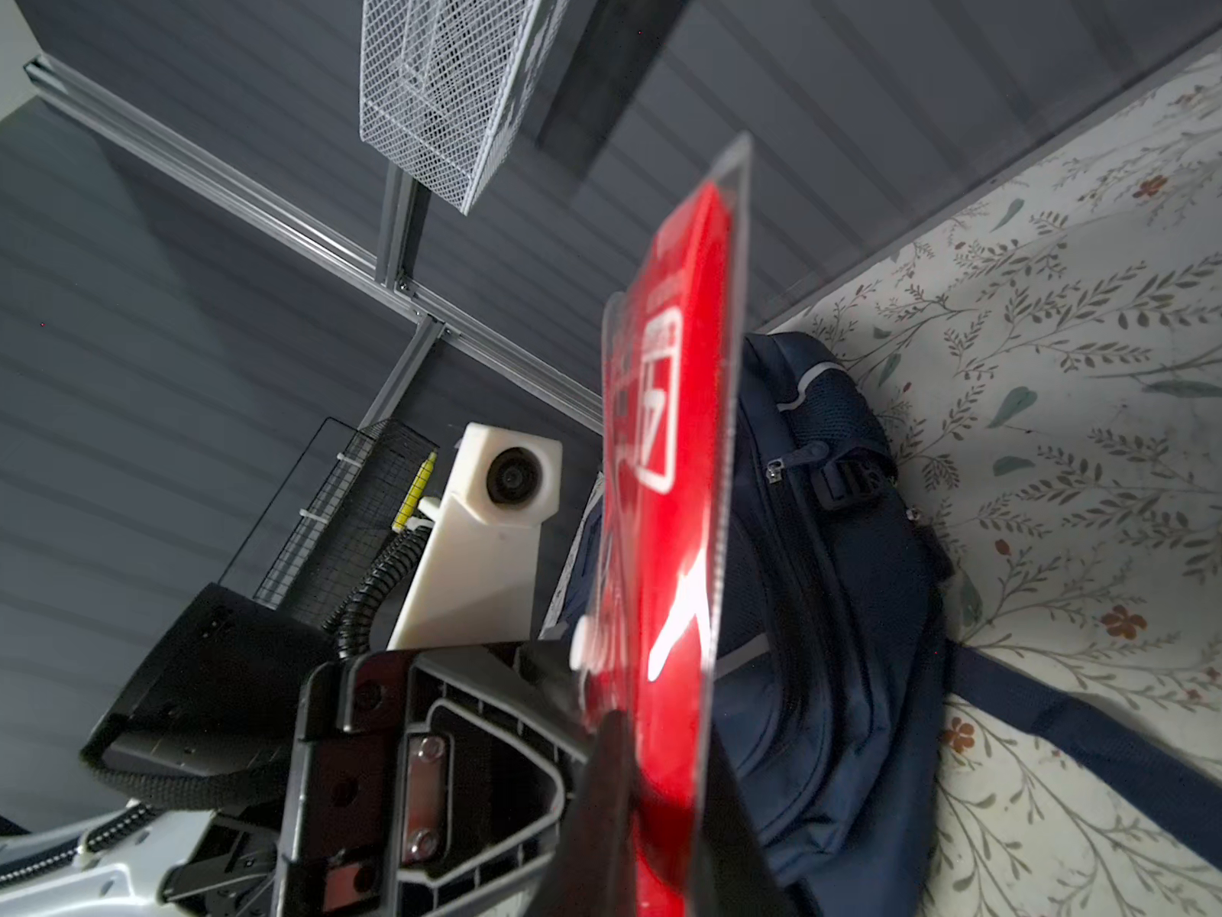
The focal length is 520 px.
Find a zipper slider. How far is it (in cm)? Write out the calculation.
Location: (813, 453)
Opposite edges: (765, 475), (828, 446)
Size in pixels = √((828 - 765)² + (475 - 446)²) = 69 px
True size ≈ 4.4 cm
Depth = focal length × true size / size in pixels = 520 × 4.4 / 69 = 33.2 cm
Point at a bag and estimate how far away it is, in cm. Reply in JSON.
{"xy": [838, 670], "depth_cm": 26.7}
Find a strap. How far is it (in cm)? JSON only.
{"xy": [1204, 823], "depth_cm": 18.1}
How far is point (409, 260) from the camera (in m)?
0.840
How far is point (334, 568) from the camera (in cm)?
74.4
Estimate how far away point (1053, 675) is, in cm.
24.0
